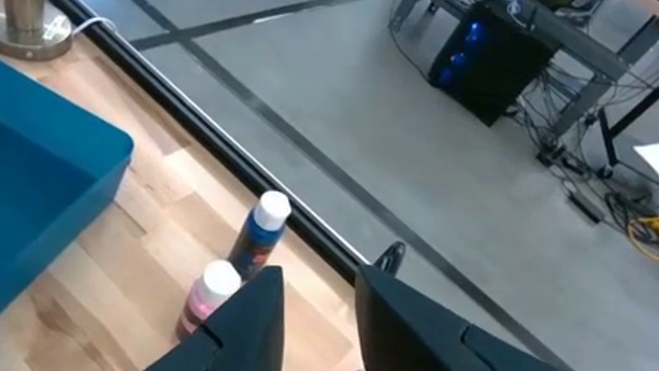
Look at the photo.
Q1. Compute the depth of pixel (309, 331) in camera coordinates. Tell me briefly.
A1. 44 cm, roughly.

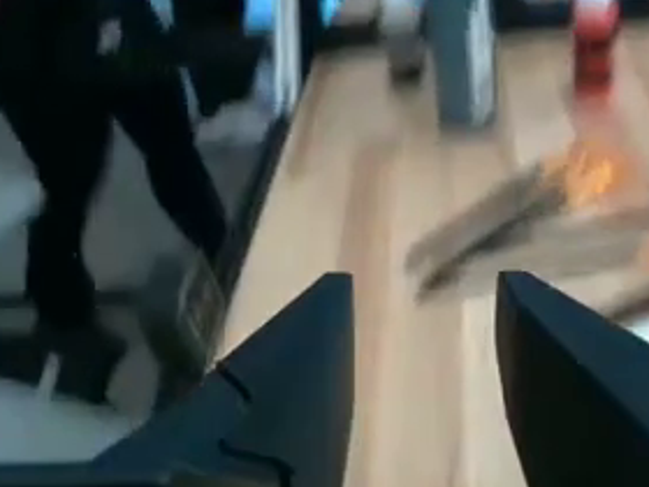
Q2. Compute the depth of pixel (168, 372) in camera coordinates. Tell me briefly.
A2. 42 cm, roughly.

